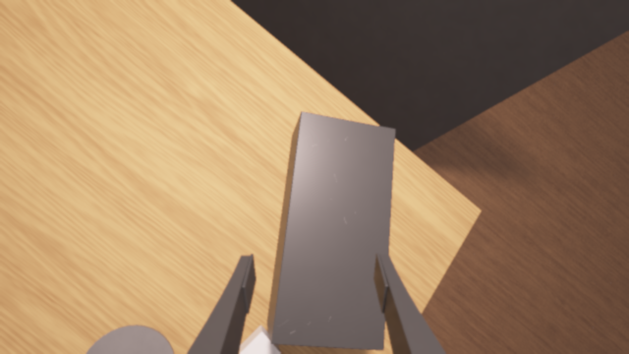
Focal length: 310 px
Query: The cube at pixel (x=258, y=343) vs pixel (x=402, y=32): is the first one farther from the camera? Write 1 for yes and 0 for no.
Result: 0
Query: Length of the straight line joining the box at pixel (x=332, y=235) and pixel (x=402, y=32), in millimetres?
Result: They're about 601 millimetres apart.
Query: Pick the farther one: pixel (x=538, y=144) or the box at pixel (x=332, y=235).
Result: Pixel (x=538, y=144) is farther.
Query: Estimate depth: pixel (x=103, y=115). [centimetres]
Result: The depth is 36.5 centimetres.
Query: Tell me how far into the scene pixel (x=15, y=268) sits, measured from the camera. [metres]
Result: 0.318 metres.
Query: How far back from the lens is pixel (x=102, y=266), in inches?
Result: About 13.1 inches from the camera.
